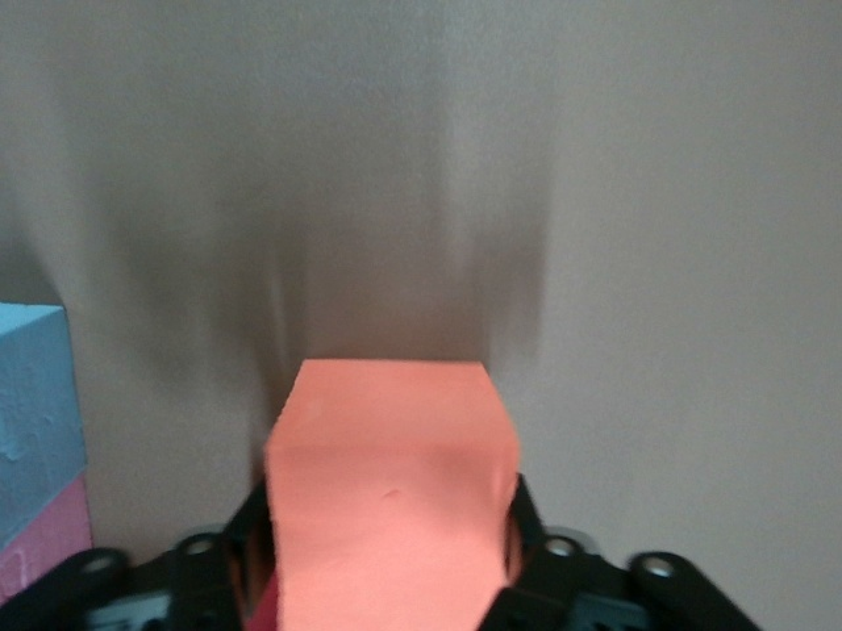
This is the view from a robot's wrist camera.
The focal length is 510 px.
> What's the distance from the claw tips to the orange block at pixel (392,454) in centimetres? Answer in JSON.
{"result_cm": 5.0}
